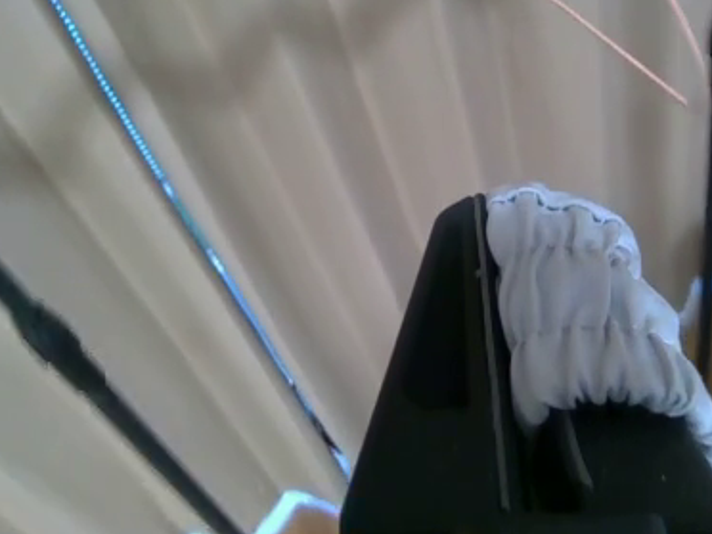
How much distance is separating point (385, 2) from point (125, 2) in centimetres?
27.9

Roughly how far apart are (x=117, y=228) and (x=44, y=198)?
0.083 m

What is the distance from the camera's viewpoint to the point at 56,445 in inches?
39.54

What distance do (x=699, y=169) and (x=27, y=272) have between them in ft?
3.322

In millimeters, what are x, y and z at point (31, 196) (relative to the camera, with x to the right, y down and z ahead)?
(-365, -82, 762)

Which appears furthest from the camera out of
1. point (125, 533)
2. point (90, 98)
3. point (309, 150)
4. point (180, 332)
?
point (125, 533)

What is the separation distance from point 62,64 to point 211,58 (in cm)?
15.5

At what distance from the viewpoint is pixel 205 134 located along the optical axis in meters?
0.758

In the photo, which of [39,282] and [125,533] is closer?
[39,282]

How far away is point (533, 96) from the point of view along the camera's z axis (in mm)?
871

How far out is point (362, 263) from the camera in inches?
36.40

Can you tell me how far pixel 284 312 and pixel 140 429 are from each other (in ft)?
1.136

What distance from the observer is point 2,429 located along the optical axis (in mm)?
939

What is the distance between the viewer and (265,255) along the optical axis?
2.878 ft

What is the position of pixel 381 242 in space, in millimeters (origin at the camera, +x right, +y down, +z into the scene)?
(38, -39, 918)

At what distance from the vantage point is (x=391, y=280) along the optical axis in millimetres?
951

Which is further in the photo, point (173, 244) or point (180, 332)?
point (180, 332)

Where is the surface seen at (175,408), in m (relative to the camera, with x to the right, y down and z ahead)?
(-0.276, 0.217, 1.021)

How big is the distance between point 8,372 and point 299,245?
1.348 ft

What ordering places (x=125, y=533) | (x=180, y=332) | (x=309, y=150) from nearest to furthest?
(x=309, y=150), (x=180, y=332), (x=125, y=533)

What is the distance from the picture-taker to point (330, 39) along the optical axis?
0.755 metres

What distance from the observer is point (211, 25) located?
0.704 m

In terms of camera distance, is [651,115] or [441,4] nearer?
[441,4]
